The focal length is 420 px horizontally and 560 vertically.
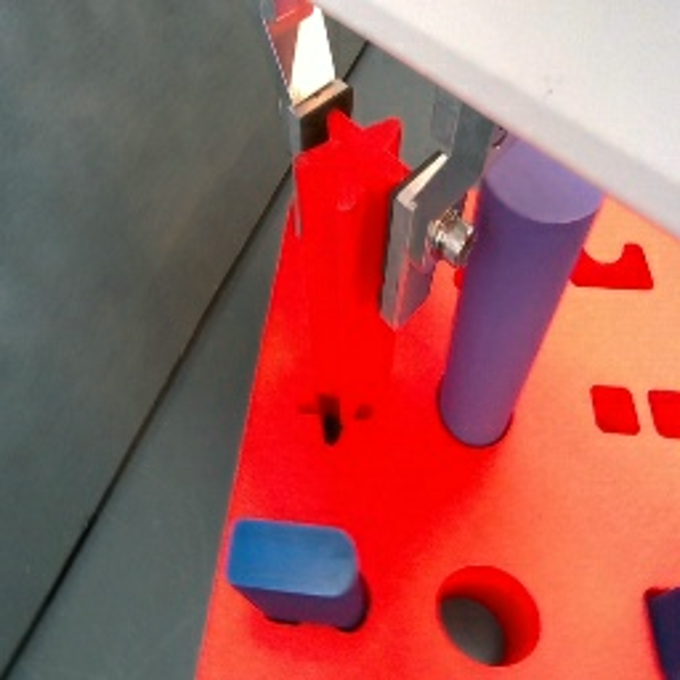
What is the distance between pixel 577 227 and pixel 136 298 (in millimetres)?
242

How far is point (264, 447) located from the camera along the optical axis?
0.639 feet

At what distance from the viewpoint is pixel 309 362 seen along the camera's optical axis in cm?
21.3

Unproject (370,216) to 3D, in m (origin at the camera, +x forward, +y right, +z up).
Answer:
(0.124, 0.012, 0.028)

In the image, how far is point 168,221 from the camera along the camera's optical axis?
27.9 cm

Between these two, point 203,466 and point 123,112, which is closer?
point 203,466

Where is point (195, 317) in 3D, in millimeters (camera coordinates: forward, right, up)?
(285, -94, 13)

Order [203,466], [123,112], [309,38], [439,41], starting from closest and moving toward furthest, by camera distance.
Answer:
[439,41]
[309,38]
[203,466]
[123,112]

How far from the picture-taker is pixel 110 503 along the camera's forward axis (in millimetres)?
242

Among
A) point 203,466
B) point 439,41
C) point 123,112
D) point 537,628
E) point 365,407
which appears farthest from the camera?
point 123,112

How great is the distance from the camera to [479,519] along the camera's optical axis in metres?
0.172

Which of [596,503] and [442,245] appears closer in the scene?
[442,245]

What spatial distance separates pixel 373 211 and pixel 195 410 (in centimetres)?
18.2

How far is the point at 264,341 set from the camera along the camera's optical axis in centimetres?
22.2

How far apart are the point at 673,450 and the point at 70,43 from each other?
14.17 inches

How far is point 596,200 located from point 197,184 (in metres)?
0.256

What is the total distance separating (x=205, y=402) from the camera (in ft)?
0.872

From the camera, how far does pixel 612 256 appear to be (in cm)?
22.6

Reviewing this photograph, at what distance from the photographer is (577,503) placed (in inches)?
6.75

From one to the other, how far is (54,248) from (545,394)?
0.881 feet

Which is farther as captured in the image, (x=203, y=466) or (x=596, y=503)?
(x=203, y=466)

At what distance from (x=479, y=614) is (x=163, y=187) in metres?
0.268

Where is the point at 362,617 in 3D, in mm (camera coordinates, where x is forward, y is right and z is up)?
(164, 12, -82)
